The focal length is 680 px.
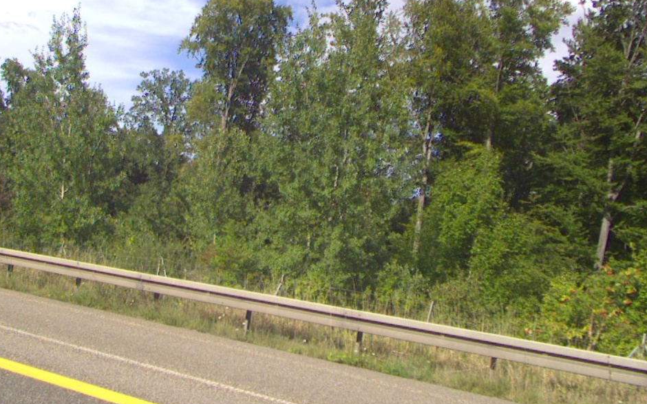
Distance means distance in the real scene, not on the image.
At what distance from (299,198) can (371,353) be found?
14.5 metres

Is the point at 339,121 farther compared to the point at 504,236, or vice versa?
the point at 504,236

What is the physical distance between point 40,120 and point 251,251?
1246 centimetres

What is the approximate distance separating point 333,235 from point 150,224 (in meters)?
16.7

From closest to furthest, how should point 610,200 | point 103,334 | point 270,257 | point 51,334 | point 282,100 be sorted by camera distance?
point 51,334 → point 103,334 → point 270,257 → point 282,100 → point 610,200

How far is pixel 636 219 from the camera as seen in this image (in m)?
55.1

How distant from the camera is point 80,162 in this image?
29.3 m

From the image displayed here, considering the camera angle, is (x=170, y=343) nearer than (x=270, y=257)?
Yes

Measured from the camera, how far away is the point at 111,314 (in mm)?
11159

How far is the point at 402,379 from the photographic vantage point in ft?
30.2

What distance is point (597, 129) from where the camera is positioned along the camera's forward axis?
188ft

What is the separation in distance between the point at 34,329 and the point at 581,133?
5875 centimetres

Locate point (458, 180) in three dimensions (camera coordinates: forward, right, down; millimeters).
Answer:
(32478, 6030, -893)

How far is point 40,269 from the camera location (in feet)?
42.9

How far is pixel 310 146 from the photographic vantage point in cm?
2244

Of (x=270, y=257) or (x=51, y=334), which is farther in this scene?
(x=270, y=257)

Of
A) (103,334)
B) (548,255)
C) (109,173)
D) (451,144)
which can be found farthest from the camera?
(451,144)

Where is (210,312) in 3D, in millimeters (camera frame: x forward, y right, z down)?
(11877, -2027, 1897)

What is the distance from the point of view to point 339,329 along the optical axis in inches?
457

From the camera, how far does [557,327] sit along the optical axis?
713 inches

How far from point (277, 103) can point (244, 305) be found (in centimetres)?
1270

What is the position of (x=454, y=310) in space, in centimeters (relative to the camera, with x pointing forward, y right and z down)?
(1885, 342, 281)

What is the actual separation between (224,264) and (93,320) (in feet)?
38.4
